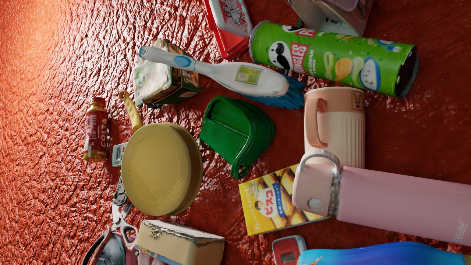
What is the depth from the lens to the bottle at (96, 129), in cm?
92.1
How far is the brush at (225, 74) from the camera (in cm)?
58.2
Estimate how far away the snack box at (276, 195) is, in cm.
53.1
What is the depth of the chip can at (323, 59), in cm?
49.1
